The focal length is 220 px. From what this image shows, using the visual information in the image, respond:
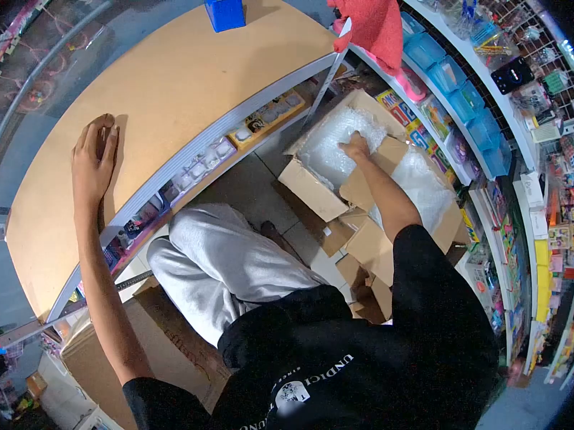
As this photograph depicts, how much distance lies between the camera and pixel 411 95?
0.690 m

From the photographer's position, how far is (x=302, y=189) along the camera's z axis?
0.602 metres

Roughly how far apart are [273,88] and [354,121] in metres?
0.439

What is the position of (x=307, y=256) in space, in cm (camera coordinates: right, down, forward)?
(10.1, 19.7, 104.8)

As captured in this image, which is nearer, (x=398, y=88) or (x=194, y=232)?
(x=194, y=232)

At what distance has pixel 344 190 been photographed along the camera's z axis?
0.596 meters

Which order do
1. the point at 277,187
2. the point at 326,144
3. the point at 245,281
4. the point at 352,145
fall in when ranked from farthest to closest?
the point at 277,187
the point at 326,144
the point at 352,145
the point at 245,281

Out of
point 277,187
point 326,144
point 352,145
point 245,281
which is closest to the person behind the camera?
point 245,281

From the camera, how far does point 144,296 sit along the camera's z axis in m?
0.542

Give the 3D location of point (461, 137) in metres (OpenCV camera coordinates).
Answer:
(0.736, -0.327, 0.666)

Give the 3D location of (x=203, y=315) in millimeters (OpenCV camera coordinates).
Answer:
(-189, 230, 441)

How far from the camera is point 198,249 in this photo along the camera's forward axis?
45.8cm

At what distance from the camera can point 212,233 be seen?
0.462 meters

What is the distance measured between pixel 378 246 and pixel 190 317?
0.510 meters

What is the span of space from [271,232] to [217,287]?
553mm

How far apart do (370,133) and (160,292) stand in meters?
0.817

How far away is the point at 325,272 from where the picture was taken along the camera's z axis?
1.057 meters

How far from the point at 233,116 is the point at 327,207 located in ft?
1.269

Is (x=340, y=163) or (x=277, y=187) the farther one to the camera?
(x=277, y=187)

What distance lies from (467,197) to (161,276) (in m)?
1.355

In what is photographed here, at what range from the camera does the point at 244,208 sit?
0.999 metres

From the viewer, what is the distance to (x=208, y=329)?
1.432 ft

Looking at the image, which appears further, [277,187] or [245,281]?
[277,187]
